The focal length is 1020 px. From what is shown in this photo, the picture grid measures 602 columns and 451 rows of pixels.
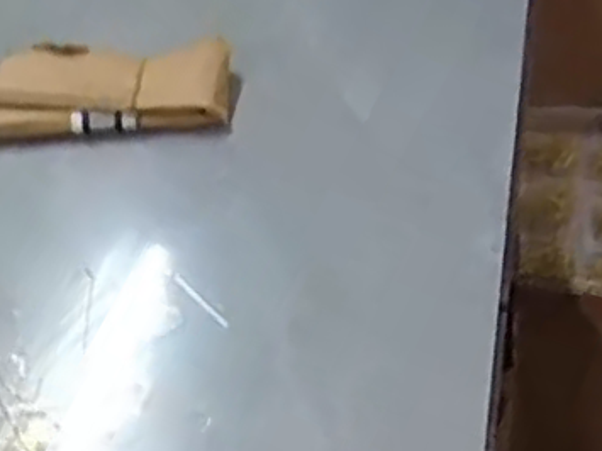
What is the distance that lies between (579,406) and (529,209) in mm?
186

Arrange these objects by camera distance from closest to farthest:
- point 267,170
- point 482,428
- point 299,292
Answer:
point 482,428, point 299,292, point 267,170

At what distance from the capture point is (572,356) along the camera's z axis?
0.681 m

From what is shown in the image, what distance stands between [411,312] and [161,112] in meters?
0.208

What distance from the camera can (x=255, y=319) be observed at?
1.688ft

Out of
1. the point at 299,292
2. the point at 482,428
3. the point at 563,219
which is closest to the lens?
the point at 482,428

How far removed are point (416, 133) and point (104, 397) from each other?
248mm

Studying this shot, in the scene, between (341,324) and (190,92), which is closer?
(341,324)

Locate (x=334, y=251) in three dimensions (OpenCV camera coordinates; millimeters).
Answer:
(18, 14, 538)

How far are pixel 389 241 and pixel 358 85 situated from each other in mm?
140

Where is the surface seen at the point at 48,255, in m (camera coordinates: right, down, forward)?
(-0.139, 0.016, 0.557)

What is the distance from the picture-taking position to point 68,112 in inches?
24.77

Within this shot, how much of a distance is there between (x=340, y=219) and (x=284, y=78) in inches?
5.24

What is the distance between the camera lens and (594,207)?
83.9cm

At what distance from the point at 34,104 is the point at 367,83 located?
0.206 metres

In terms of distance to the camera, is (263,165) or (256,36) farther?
(256,36)

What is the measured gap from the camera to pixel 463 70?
65.4cm

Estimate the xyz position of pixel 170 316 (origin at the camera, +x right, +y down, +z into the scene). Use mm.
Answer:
(-66, 46, 515)

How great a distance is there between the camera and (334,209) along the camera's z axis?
55.8cm

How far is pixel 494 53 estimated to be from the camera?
0.670 meters

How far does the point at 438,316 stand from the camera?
0.516 m

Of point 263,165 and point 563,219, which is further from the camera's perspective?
point 563,219

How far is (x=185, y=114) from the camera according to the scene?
620 millimetres
